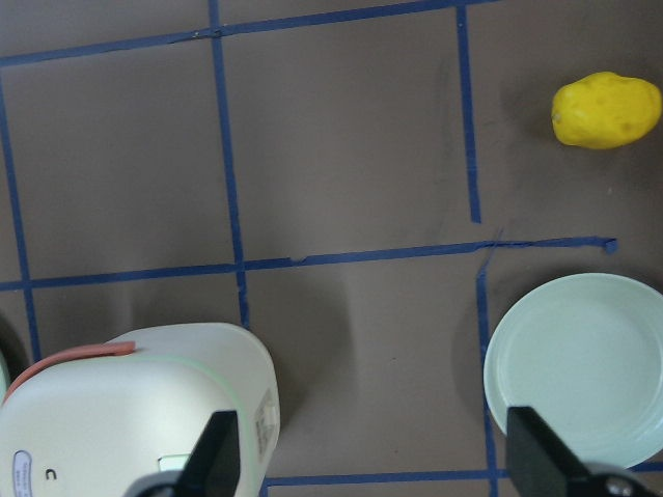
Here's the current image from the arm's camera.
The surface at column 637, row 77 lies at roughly 0.448 meters from the camera.
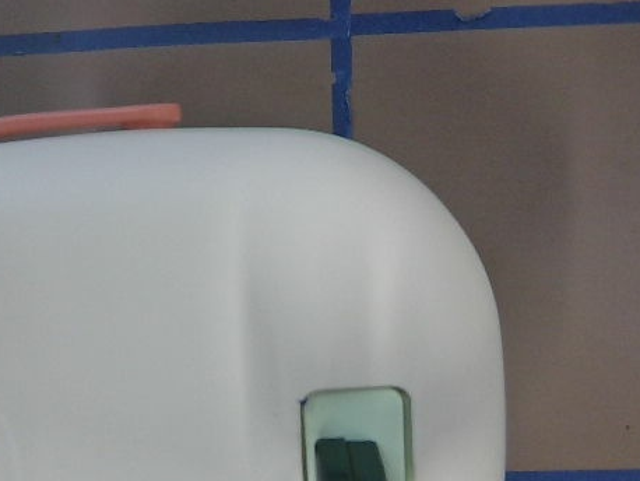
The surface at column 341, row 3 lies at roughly 0.307 meters from the camera.
